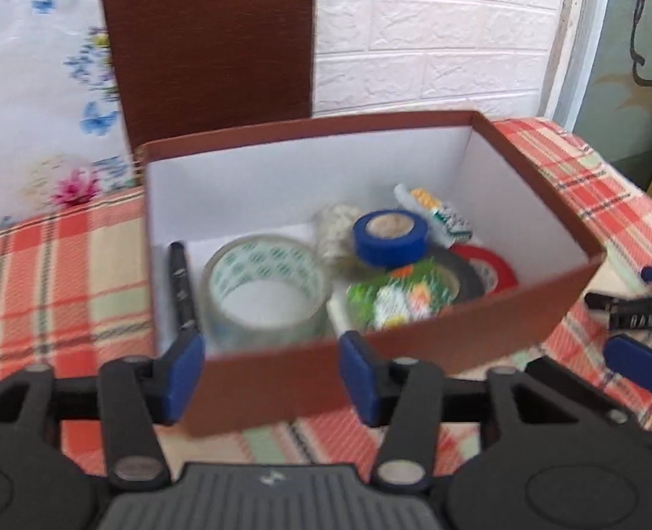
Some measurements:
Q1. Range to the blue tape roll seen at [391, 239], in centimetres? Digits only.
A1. 31.1

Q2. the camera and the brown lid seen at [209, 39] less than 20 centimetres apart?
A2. No.

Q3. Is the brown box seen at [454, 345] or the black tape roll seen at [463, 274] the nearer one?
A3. brown box

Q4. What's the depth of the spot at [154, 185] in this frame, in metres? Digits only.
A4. 0.304

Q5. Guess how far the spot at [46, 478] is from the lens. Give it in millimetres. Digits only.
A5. 51

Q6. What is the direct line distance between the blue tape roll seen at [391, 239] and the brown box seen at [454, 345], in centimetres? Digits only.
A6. 9.4

